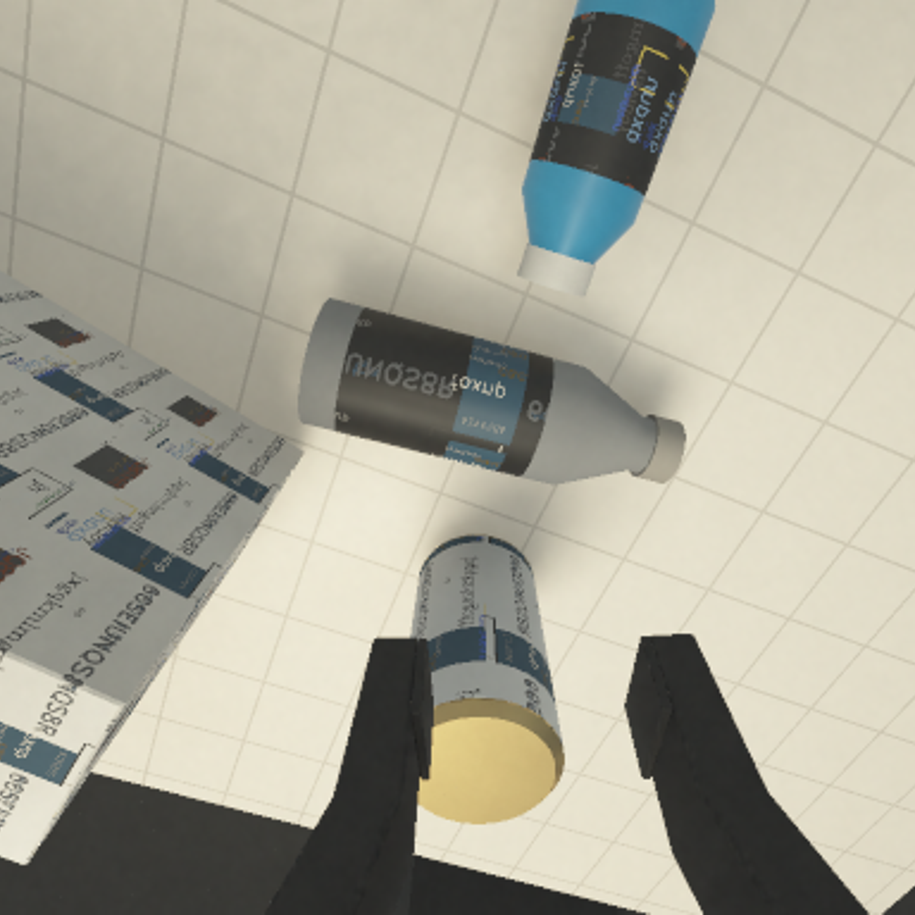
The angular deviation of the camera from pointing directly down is 23°.
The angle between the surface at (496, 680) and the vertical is 0°.
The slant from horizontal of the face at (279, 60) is 0°.
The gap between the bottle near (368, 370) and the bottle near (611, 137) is 28 mm.
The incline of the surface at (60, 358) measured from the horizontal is 90°.
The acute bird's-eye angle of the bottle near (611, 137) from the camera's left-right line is 74°.
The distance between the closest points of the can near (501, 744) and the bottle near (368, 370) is 51 mm.
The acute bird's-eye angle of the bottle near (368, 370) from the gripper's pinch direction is 16°.
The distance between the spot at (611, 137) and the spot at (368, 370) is 120 mm.
